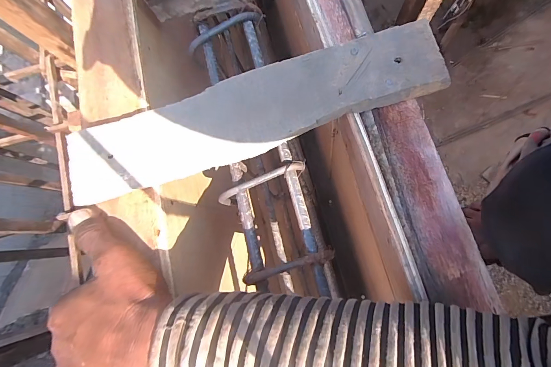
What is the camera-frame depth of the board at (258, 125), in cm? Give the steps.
Edges: (69, 176), (438, 50)
Real size parallel to the image plane ~ 35.4 cm
Size in the image = sqrt((438 - 69)**2 + (176 - 50)**2) = 390 px
Focal length ~ 300 px
Distance = focal length * real size / size in the image = 300 * 35.4 / 390 = 27.2 cm
